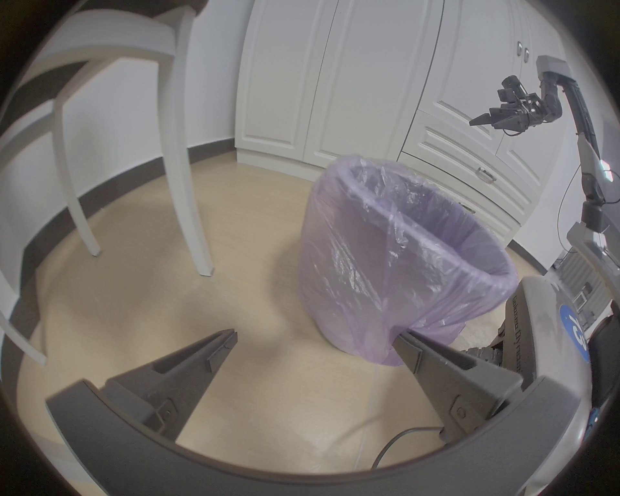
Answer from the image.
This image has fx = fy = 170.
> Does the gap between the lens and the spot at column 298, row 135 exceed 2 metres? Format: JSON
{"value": false}
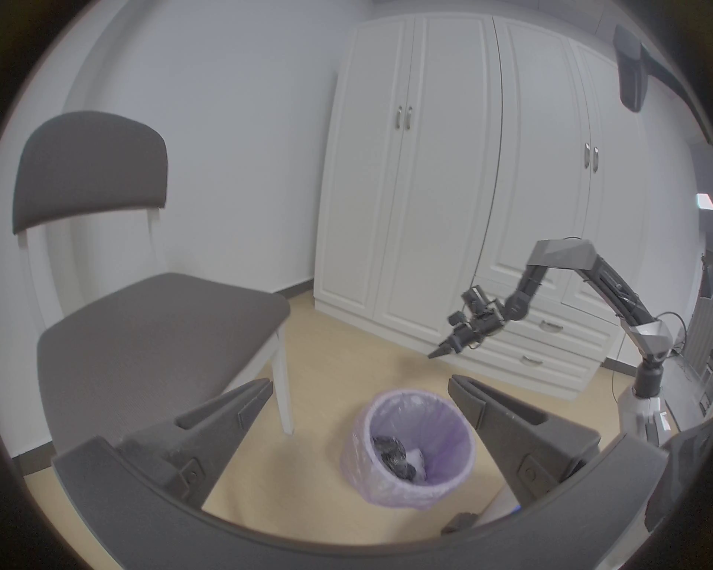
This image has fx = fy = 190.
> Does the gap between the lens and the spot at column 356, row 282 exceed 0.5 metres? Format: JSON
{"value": true}
